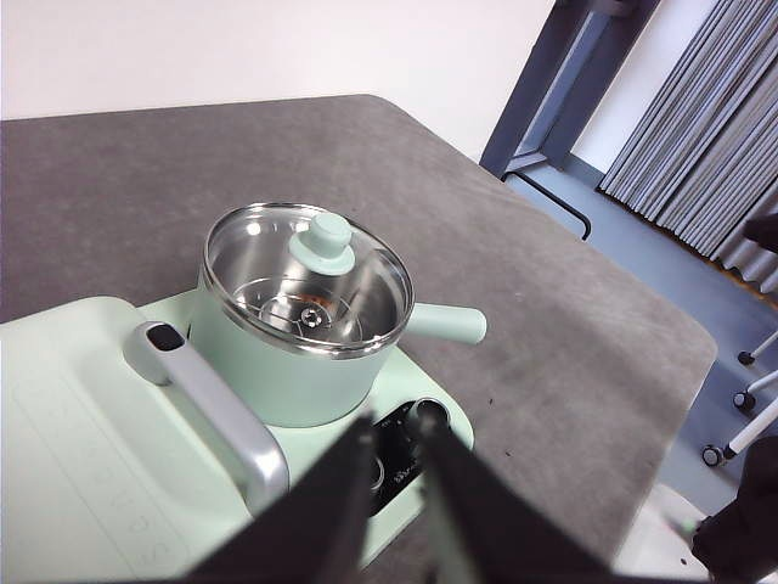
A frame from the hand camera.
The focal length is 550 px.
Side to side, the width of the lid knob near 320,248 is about 0.042 meters.
